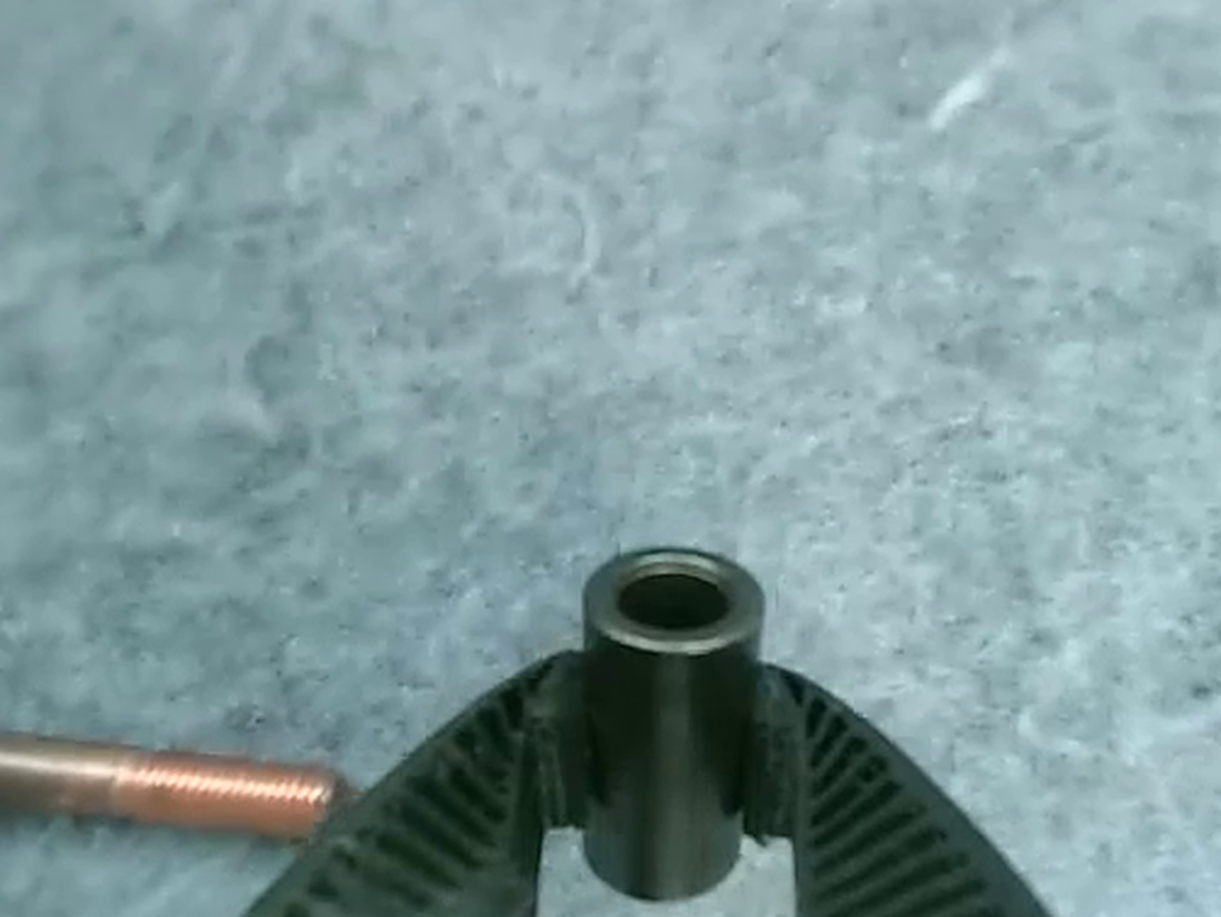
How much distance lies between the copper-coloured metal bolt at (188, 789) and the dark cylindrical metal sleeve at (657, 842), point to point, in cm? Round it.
I'd say 8 cm.
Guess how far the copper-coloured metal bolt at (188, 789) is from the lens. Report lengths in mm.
Looks like 153 mm.
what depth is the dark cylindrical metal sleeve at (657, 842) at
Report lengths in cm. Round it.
12 cm.
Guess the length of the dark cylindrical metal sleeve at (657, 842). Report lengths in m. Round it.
I'd guess 0.04 m.
